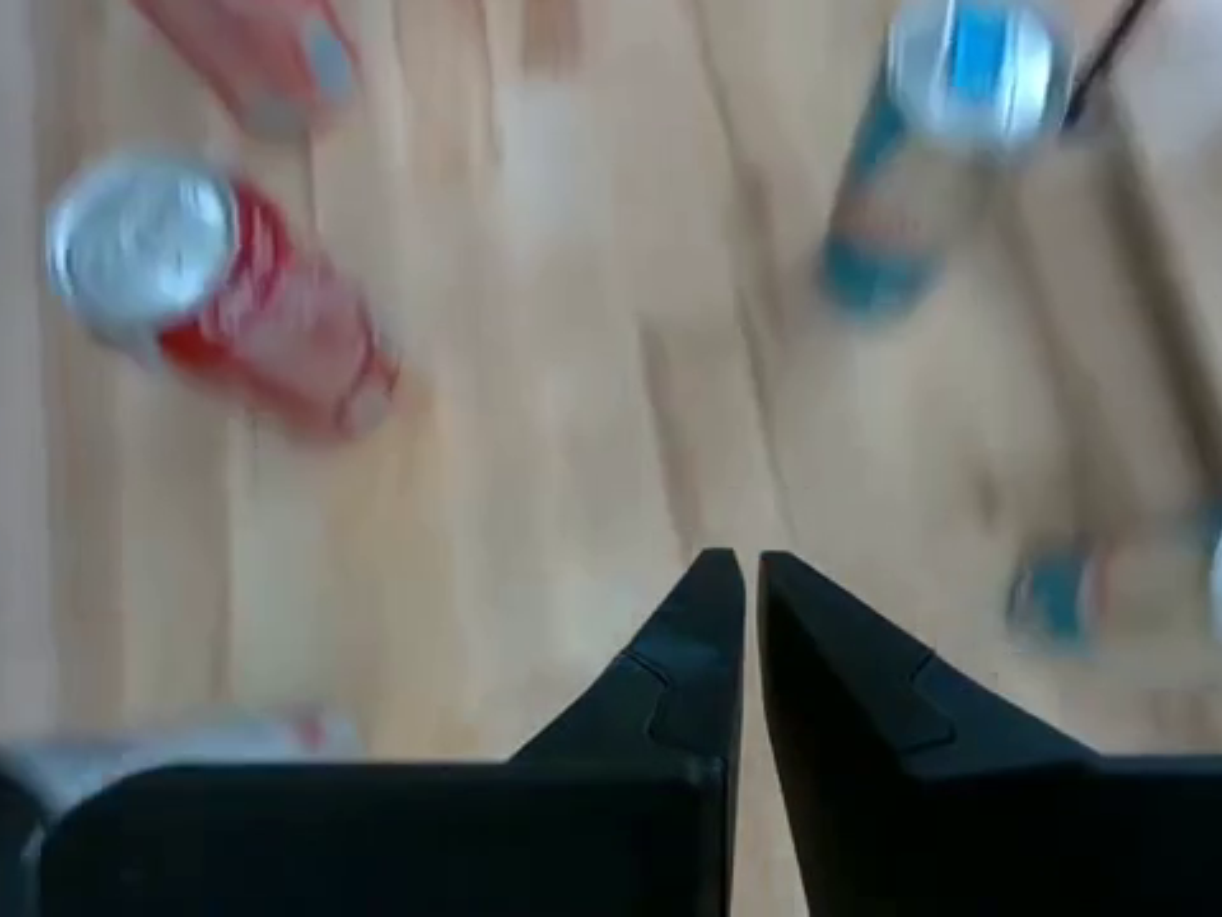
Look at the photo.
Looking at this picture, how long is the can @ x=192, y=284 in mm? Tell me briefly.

Maybe 124 mm.

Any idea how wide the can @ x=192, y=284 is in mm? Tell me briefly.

55 mm wide.

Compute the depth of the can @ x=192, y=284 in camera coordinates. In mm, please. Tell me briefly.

Roughly 227 mm.

